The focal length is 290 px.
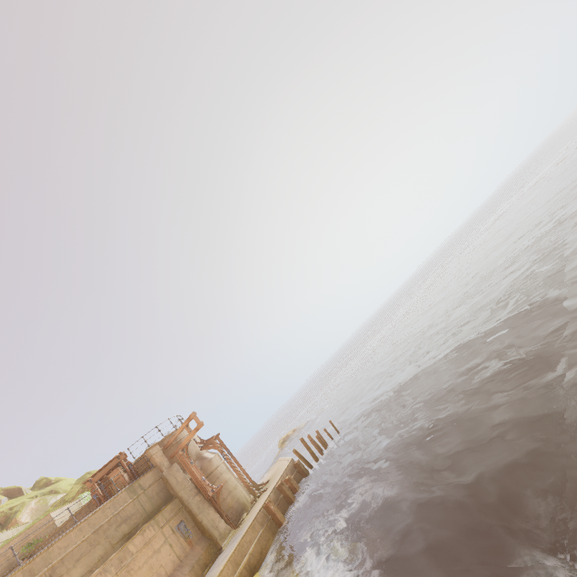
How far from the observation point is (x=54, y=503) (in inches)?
930

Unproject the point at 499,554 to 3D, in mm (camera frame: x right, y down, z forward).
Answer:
(4694, 5935, 6481)

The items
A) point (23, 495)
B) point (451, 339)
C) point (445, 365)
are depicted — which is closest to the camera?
point (445, 365)

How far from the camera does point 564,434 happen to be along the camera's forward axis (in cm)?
757

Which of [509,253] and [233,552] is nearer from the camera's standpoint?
[233,552]

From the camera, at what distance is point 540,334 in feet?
40.9

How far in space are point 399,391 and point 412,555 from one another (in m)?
15.3

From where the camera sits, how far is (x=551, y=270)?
1722cm

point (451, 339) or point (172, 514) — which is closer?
point (172, 514)

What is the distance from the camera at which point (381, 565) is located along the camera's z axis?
8.60 metres

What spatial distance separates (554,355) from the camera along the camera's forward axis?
10522 mm

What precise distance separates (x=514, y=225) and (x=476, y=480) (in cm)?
4434

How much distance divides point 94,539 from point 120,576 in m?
2.01

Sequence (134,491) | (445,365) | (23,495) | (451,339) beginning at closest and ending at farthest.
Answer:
1. (134,491)
2. (445,365)
3. (451,339)
4. (23,495)

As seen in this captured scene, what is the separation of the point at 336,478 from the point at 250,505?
608cm

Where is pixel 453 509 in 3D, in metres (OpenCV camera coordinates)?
(4.89, 6.54, 8.60)

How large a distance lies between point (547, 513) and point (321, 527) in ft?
38.6

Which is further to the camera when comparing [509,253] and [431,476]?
[509,253]

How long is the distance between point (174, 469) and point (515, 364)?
1916cm

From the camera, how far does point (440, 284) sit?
2270 inches

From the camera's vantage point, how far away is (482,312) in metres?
21.4

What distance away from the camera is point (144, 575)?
13.4m

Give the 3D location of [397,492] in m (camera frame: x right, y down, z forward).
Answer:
(4.37, 8.21, 11.66)
